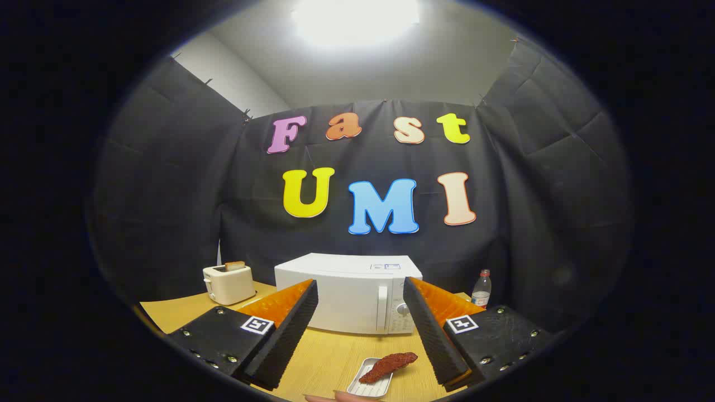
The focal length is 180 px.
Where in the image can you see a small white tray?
(369, 389)

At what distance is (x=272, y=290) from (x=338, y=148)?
0.96 m

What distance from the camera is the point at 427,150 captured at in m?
0.93

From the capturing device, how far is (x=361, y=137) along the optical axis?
1.00 m

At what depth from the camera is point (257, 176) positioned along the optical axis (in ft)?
3.24

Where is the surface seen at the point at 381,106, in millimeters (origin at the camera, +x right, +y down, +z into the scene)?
(129, -797, 1072)

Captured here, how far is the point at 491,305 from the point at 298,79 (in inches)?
123.28

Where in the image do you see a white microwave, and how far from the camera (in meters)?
(346, 293), 0.417 meters

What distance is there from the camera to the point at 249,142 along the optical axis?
1048 millimetres

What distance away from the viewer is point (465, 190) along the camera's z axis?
2.644ft

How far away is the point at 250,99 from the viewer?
145.8cm

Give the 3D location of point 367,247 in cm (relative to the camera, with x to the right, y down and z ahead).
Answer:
(2.0, 20.9, 84.1)

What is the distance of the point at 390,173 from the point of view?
0.92m

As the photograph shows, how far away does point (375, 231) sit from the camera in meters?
0.85

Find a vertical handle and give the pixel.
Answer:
[382,309]

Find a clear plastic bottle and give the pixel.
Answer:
(481,288)

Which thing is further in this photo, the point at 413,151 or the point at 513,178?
the point at 413,151

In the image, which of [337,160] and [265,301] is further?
[337,160]

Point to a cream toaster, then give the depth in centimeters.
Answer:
[228,283], 49.2 centimeters

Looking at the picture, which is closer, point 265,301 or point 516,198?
point 265,301

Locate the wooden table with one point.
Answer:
(329,357)

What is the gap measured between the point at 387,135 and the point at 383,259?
31.16 inches

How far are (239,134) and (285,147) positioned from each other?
0.50 meters
